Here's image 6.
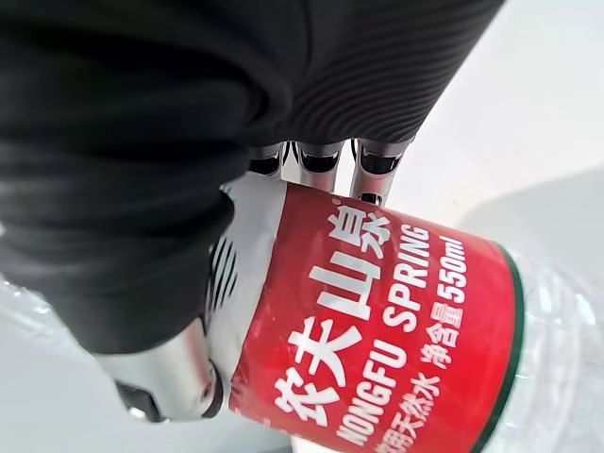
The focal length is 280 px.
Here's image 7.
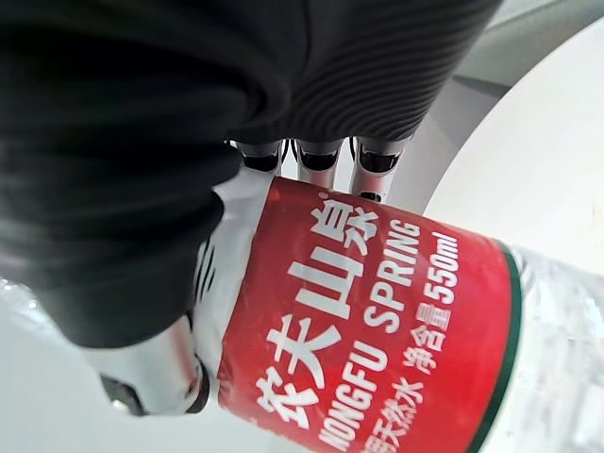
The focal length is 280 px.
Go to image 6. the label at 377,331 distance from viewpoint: 8.5 cm
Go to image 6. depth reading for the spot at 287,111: 6.2 cm
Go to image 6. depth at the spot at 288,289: 8.9 cm
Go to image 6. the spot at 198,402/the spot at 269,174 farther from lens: The spot at 269,174
